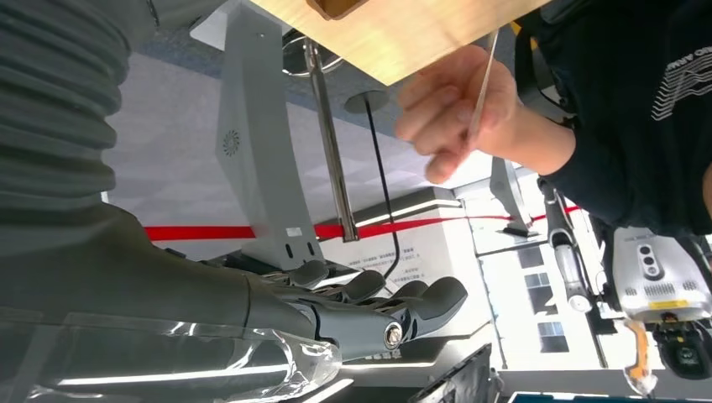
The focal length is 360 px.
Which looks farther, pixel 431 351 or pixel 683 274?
pixel 431 351

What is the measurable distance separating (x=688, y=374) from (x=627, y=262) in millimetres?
527

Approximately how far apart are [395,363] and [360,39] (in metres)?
5.774

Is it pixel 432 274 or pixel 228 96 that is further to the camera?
pixel 432 274

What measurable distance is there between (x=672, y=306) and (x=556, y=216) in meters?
0.542

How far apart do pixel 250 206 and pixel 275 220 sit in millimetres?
100

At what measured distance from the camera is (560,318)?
519.1 centimetres

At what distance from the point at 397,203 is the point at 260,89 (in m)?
4.595

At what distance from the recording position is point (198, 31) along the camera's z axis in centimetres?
138.1

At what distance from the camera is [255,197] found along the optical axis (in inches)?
45.98

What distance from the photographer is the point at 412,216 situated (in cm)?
566.8

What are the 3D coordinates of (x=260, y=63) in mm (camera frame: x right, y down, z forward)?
(-341, -517, 1305)

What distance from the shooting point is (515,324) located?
5.540m

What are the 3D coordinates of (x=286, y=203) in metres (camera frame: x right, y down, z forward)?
(-0.229, -0.008, 1.220)

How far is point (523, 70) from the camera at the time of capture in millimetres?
989

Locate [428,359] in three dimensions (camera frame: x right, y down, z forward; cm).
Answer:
(107.2, 223.4, 523.4)

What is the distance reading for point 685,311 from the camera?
4.498ft

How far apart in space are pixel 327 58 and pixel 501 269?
5034 millimetres

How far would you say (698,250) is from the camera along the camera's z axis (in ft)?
4.467

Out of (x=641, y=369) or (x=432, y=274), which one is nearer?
(x=641, y=369)

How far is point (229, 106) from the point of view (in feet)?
4.164
